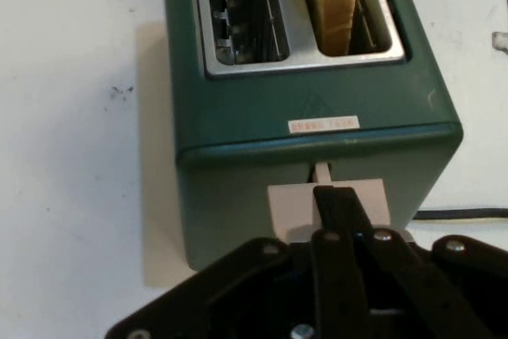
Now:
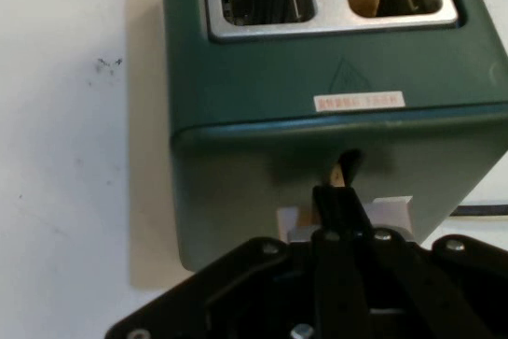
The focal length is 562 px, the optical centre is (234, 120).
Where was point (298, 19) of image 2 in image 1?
[279, 56]
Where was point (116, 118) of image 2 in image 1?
[129, 138]
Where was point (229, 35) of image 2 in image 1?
[221, 72]
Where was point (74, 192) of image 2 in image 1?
[93, 205]
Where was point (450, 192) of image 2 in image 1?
[407, 200]
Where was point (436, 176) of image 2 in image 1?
[393, 183]
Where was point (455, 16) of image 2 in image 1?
[402, 53]
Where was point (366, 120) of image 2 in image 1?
[329, 138]
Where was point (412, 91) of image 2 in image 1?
[365, 116]
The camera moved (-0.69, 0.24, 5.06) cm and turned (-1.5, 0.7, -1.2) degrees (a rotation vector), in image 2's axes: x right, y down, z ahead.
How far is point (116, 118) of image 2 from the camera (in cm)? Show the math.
Same point in image 1: (129, 138)
Lens distortion: small
With the camera's turn undone = (129, 138) rotated by (1.5, -0.7, 1.2) degrees = (122, 121)
Parallax in x = 122 − 116 = 6 px, too small to triangulate
Estimated depth ≈ 36.8 cm
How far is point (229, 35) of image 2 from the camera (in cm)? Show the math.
Same point in image 1: (221, 72)
Lens distortion: small
With the camera's turn undone = (221, 72) rotated by (1.5, -0.7, 1.2) degrees = (215, 57)
Parallax in y = 57 − 35 = 22 px
Pixels from centre = 57 − 120 = -63 px
Depth = (focal length × move down − pixels from centre × move ahead) / parallax = (562 × 0.24 − (-63) × 5.06) / 22 = (134.88 − (-318.78)) / 22 = 453.66 / 22 = 20.6 cm
